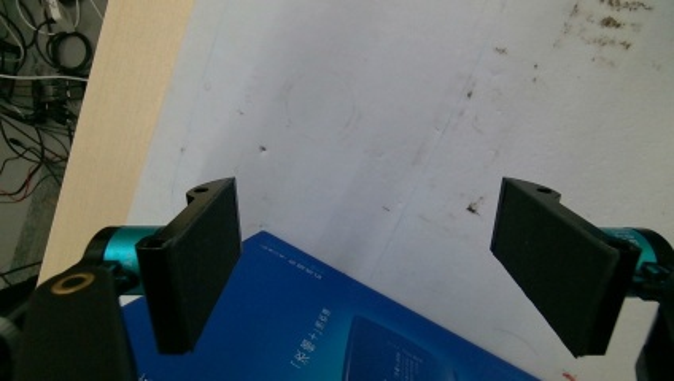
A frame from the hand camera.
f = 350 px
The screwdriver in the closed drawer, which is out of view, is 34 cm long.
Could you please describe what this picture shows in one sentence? A gripper with two black jaws is held over a marked white surface with a wood-coloured edge, with a blue printed item below and tangled cables in the top left corner.
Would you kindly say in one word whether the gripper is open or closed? Open
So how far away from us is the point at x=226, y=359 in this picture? 13.9cm
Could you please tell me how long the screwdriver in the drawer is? The screwdriver is 34 cm long.
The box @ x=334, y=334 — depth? 18.3cm
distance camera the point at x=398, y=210 24.5cm
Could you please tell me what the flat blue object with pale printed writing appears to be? It appears to be a blue box with printed writing on it.
